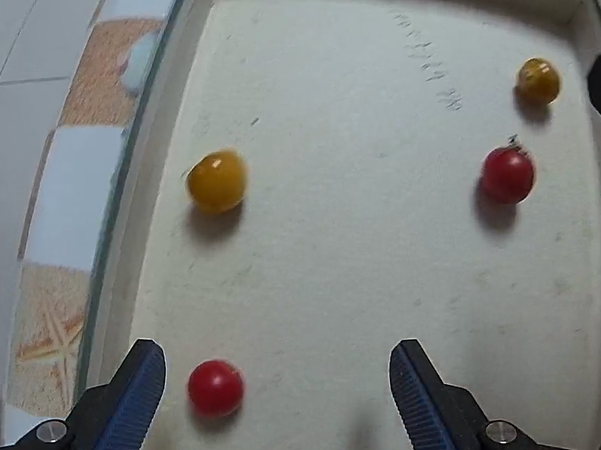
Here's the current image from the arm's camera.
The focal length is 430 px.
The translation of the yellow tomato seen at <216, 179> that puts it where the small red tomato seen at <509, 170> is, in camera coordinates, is 4.3 inches to the right, 0.2 inches up and 0.2 inches back.
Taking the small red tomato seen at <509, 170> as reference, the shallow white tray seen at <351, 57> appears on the left side in the photo.
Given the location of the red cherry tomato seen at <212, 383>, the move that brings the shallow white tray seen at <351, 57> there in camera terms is 2.2 inches to the left, 5.1 inches down and 1.7 inches back.
